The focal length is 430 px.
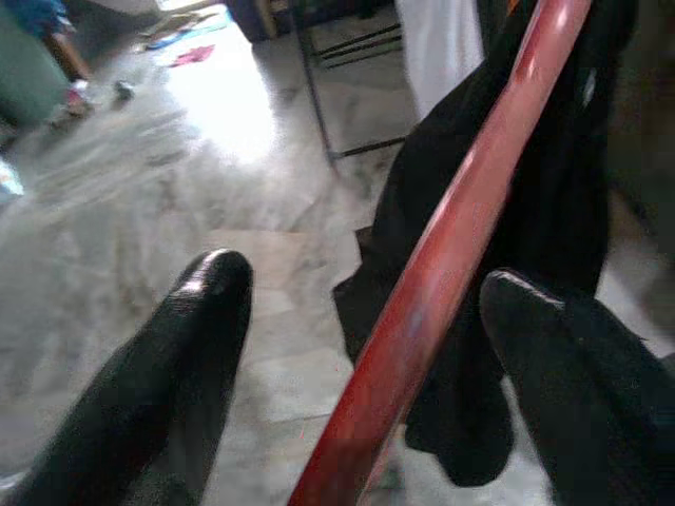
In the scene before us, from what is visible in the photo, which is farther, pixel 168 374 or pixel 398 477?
pixel 398 477

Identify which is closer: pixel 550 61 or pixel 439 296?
pixel 439 296

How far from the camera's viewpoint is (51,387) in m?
1.048

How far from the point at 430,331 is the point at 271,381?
0.901 m

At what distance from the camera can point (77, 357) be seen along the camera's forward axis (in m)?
1.090

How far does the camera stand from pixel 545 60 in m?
0.132

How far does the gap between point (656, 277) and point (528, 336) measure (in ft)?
3.478

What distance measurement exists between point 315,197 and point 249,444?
0.714 metres

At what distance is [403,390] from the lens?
8.8cm

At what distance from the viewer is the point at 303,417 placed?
0.879 meters

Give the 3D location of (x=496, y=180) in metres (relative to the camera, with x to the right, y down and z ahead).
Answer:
(0.042, -0.019, 0.116)

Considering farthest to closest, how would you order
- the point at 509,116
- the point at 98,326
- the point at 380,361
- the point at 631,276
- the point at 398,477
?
the point at 98,326
the point at 631,276
the point at 398,477
the point at 509,116
the point at 380,361

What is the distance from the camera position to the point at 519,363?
0.088 m

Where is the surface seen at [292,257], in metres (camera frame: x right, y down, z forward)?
(-0.130, 0.019, 1.159)

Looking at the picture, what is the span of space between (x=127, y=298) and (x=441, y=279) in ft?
4.138

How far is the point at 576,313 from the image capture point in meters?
0.070

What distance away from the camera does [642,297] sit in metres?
0.908

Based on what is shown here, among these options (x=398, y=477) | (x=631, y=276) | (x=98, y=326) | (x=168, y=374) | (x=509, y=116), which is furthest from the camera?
(x=98, y=326)

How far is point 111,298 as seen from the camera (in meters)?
1.207

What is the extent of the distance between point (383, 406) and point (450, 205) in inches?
2.15

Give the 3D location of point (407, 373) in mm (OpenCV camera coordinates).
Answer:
(14, 26, 90)

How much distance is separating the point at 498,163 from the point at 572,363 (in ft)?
0.216

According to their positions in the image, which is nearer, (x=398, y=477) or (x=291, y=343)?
(x=398, y=477)
